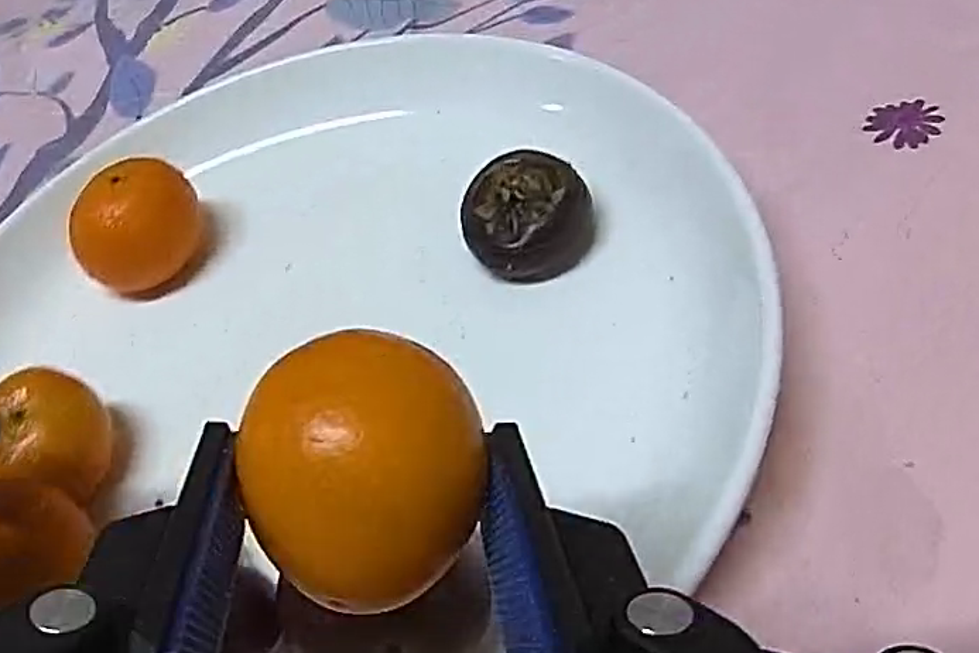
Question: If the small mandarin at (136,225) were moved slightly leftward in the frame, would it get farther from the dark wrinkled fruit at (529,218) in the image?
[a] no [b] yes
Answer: b

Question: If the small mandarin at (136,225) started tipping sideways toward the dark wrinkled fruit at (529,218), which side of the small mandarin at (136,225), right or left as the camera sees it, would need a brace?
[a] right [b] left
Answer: a

